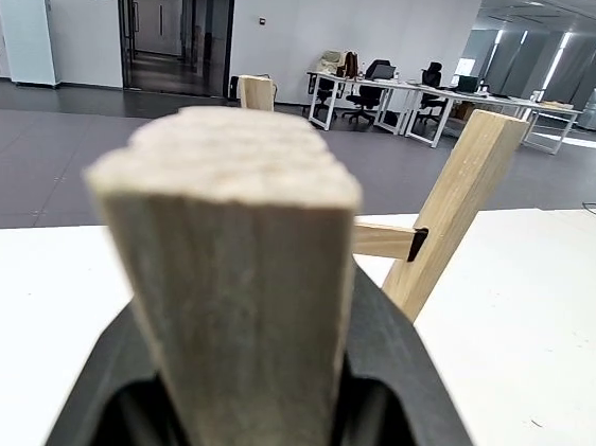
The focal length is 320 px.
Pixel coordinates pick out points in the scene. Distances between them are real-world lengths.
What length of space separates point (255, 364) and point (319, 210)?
0.095ft

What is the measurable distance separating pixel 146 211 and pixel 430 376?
0.169 feet

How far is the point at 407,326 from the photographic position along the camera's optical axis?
0.205 ft

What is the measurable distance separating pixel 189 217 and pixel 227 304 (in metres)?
0.015

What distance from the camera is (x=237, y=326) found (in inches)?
1.96

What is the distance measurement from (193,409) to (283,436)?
1.8 centimetres

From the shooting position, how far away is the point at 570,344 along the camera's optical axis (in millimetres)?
378

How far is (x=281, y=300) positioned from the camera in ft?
0.159

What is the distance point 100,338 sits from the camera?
0.192ft

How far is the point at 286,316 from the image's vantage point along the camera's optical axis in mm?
50

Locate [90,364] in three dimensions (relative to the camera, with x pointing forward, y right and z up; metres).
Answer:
(0.055, -0.037, -0.025)

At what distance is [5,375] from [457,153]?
35.4 centimetres

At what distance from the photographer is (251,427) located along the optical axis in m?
0.059

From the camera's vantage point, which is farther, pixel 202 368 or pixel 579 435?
pixel 579 435

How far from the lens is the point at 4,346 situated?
25.1cm

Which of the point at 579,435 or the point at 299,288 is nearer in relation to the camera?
the point at 299,288

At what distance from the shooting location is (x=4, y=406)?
0.210 metres

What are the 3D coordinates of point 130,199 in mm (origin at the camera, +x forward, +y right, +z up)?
(41, -22, 3)

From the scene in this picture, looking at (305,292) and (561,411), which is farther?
(561,411)

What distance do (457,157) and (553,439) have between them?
0.841 feet

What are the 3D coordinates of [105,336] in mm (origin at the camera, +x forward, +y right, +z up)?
(59, -37, -22)
